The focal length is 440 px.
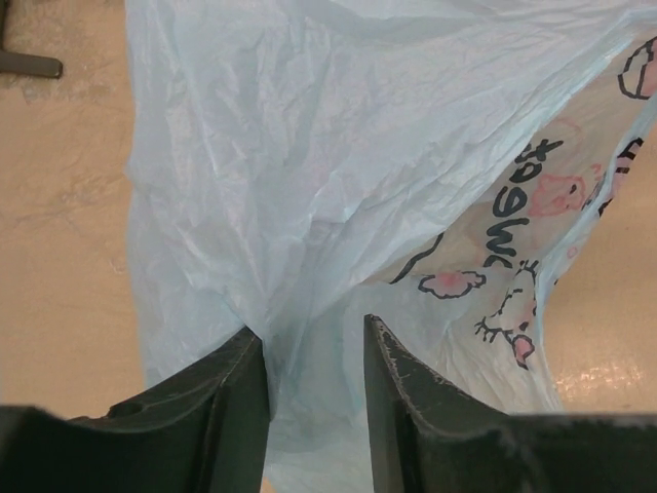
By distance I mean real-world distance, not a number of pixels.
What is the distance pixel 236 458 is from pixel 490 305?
225 millimetres

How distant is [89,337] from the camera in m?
0.338

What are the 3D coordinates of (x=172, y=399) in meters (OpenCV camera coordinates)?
(-0.028, 0.027, 0.078)

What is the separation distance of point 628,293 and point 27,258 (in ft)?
1.478

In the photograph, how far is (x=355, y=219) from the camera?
141 mm

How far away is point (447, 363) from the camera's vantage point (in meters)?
0.293

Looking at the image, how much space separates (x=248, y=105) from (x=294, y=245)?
5.0cm

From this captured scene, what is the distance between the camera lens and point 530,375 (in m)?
0.286

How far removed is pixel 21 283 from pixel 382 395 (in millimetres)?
361

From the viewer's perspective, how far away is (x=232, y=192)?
0.476 ft

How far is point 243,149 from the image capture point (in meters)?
0.147

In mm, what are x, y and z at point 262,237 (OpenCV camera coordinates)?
(-21, -3, 142)

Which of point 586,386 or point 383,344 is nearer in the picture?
point 383,344

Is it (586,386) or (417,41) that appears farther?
(586,386)

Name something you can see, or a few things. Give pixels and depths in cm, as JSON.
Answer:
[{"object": "plastic bag", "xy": [311, 186], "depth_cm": 14.5}]

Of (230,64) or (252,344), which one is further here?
(230,64)

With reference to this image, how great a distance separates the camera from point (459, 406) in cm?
7.6

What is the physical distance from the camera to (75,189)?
0.349m
